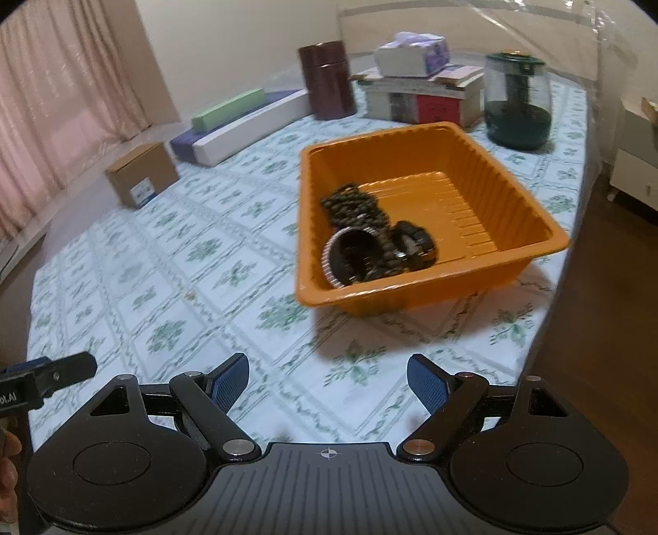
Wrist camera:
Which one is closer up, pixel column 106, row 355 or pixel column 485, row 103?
pixel column 106, row 355

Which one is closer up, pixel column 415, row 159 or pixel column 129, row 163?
pixel column 415, row 159

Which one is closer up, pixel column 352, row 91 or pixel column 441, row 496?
pixel column 441, row 496

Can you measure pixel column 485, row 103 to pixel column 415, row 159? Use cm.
19.7

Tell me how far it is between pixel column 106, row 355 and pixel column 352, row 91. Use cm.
68.6

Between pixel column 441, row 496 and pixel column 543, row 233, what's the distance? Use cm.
22.8

